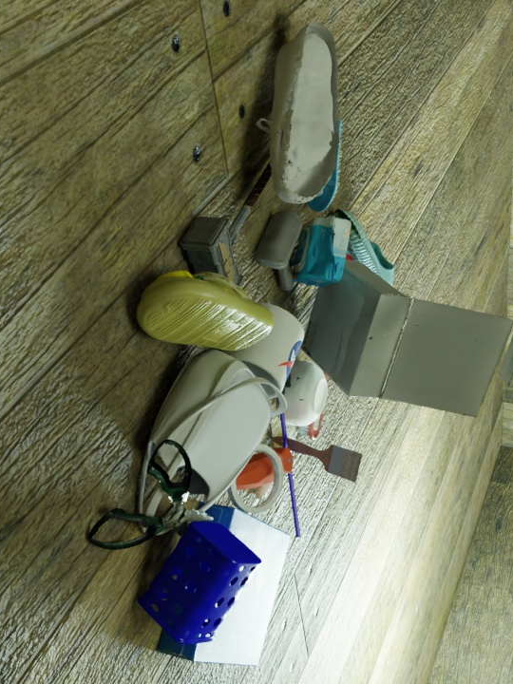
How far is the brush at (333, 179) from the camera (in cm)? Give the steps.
Edge pixels: (341, 123), (308, 207)
Physical span across the line of sight ≈ 13.2 cm
Span in pixels = √((341 − 308)² + (207 − 123)²) = 90 px
Focal length ≈ 870 px
Depth = focal length × physical span / span in pixels = 870 × 13.2 / 90 = 127.6 cm
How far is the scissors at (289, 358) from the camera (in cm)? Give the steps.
Edge pixels: (271, 305), (284, 387)
Physical span across the line of sight ≈ 12.1 cm
Span in pixels = √((284 − 271)² + (387 − 305)²) = 83 px
Depth = focal length × physical span / span in pixels = 870 × 12.1 / 83 = 126.8 cm
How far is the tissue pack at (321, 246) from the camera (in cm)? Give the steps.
Edge pixels: (330, 216), (314, 285)
Physical span across the line of sight ≈ 10.4 cm
Span in pixels = √((330 − 314)² + (285 − 216)²) = 71 px
Depth = focal length × physical span / span in pixels = 870 × 10.4 / 71 = 127.4 cm
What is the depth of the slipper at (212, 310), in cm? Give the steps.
Edge pixels: (139, 300), (273, 320)
Physical span across the line of sight ≈ 15.1 cm
Span in pixels = √((273 − 139)² + (320 − 300)²) = 135 px
Depth = focal length × physical span / span in pixels = 870 × 15.1 / 135 = 97.3 cm
